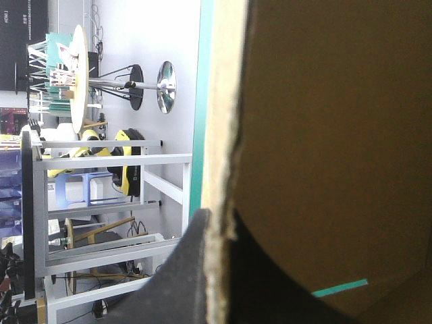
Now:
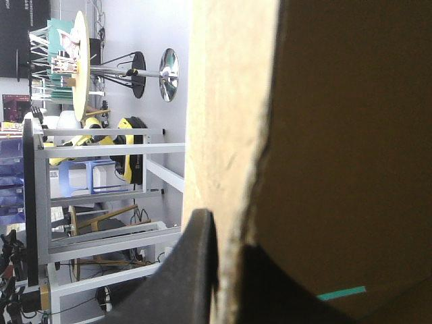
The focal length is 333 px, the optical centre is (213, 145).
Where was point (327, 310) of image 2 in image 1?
on the gripper
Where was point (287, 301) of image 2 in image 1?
on the gripper
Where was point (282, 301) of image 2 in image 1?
on the gripper
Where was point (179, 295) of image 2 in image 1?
on the gripper
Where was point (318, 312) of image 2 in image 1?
on the gripper
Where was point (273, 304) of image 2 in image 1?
on the gripper
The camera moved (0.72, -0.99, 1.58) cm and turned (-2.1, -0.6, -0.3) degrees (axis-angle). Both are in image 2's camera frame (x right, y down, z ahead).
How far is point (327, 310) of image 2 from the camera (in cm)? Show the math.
Same point in image 1: it moves with the camera, so can't triangulate
Depth by eye ~ 6.1 cm
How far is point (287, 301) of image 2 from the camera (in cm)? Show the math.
Same point in image 1: it moves with the camera, so can't triangulate
Depth by eye ~ 6.4 cm
